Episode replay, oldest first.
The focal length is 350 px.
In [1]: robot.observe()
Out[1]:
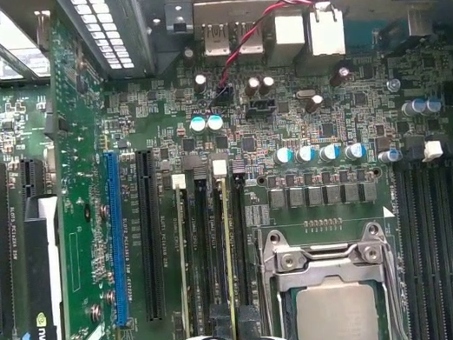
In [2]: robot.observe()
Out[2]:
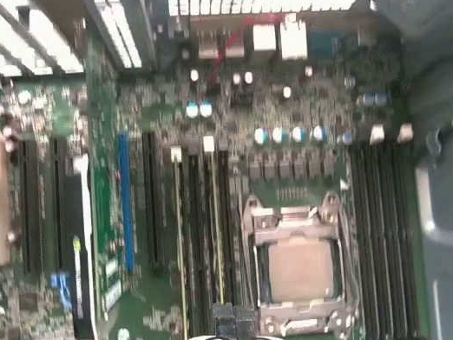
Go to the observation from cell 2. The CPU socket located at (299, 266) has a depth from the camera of 23 cm.
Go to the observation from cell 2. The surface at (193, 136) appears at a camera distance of 24 cm.
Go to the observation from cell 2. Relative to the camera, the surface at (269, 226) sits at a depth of 23 cm.
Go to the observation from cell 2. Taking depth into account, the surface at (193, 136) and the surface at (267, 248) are 9 cm apart.
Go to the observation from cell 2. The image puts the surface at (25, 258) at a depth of 21 cm.
